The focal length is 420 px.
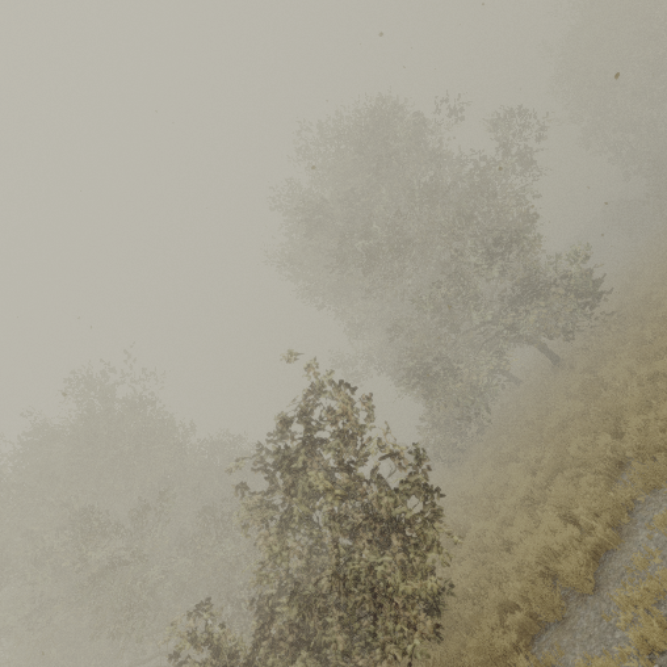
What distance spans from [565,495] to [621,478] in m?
1.03

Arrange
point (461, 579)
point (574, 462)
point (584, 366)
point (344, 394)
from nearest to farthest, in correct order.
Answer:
point (344, 394)
point (461, 579)
point (574, 462)
point (584, 366)

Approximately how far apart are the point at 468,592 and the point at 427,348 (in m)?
11.9

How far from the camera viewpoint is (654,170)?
1310 inches

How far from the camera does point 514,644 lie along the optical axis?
707 centimetres

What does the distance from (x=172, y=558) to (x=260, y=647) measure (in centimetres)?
1164

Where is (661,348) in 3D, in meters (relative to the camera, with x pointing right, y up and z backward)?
(8.63, -0.36, -11.58)

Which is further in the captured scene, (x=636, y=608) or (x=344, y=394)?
(x=344, y=394)

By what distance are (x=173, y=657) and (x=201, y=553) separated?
9593mm

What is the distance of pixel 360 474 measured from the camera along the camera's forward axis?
25.7 feet

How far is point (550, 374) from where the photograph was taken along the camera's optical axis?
22359 mm

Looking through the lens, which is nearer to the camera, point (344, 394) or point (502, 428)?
point (344, 394)

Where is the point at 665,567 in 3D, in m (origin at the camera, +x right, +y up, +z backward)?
(3.97, -2.80, -5.43)

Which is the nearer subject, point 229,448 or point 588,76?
point 229,448

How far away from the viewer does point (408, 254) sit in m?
20.6

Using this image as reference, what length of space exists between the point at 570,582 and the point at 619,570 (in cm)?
67

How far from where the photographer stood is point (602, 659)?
5.11m

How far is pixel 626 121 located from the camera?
33307mm

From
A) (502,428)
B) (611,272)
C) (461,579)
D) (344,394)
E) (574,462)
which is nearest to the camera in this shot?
(344,394)

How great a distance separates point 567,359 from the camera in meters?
20.4
